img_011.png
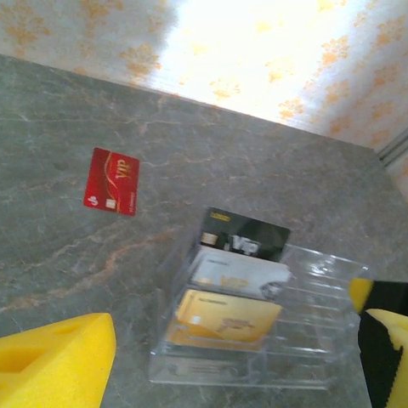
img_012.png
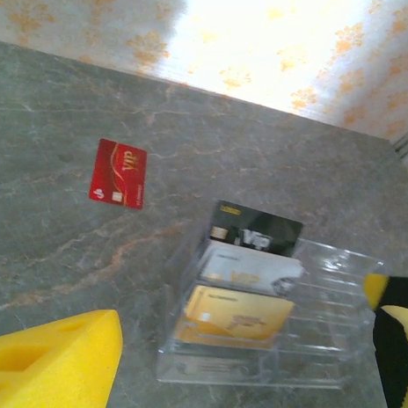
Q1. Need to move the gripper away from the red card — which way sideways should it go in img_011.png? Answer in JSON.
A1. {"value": "right"}

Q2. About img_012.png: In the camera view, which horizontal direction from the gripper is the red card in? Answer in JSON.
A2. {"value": "left"}

